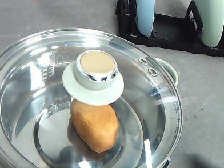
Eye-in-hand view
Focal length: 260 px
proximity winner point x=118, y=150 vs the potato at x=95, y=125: the potato at x=95, y=125
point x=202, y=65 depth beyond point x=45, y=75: 9.5 inches
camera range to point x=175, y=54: 25.6 inches
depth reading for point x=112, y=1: 29.1 inches
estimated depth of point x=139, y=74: 15.3 inches
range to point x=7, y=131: 11.9 inches
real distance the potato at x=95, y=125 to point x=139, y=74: 4.1 inches
